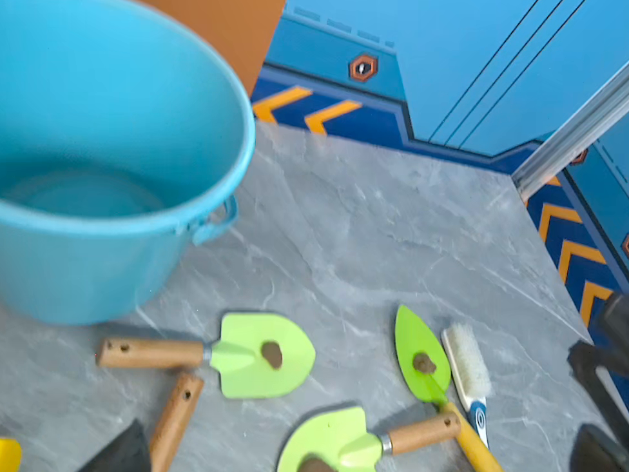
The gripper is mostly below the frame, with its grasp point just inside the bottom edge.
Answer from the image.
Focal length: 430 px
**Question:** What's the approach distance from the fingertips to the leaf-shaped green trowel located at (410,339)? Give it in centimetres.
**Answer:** 33 centimetres

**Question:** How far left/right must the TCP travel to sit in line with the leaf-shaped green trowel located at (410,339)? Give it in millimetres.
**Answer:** Right: 57 millimetres

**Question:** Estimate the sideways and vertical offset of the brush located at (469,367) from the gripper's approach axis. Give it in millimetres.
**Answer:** Right: 124 millimetres; down: 297 millimetres

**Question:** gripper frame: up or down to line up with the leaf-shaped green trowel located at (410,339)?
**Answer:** Down

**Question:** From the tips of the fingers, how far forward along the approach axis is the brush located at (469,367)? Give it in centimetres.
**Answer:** 31 centimetres

